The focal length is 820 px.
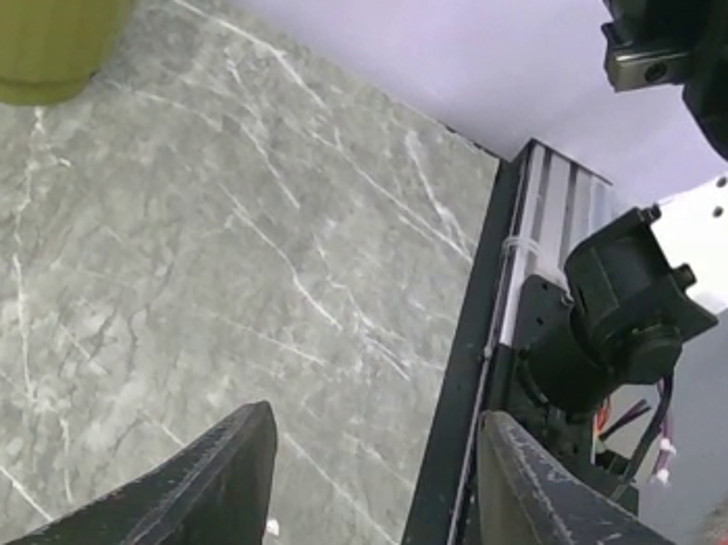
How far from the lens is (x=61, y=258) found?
1.566ft

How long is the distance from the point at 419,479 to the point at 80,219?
10.13 inches

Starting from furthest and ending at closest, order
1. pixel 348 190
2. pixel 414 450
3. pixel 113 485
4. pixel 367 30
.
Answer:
pixel 367 30
pixel 348 190
pixel 414 450
pixel 113 485

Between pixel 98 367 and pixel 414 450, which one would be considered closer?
pixel 98 367

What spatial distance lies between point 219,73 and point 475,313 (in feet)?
0.89

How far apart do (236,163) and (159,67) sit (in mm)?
99

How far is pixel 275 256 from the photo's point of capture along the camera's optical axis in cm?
55.0

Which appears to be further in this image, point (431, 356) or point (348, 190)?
point (348, 190)

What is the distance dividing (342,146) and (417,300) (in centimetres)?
15.0

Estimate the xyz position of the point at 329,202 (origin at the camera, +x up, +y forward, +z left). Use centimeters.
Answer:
(5.0, 60.7, 2.5)

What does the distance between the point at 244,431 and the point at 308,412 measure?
1.179 ft

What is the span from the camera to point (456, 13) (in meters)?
0.73

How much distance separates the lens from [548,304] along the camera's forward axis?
2.059 feet

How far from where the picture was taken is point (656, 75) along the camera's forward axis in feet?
0.68

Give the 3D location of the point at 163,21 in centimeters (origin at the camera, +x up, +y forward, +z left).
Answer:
(19.5, 65.7, 15.6)

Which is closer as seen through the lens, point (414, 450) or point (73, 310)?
point (73, 310)

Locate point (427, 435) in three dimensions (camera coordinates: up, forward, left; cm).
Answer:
(-10.4, 51.0, -4.0)

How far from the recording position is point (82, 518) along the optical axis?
93 millimetres

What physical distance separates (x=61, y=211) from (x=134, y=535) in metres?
0.45

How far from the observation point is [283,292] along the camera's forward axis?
533mm

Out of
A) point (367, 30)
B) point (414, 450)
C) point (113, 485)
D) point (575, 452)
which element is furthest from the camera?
point (367, 30)

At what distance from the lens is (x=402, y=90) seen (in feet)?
2.58

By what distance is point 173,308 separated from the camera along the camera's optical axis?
1.602 feet
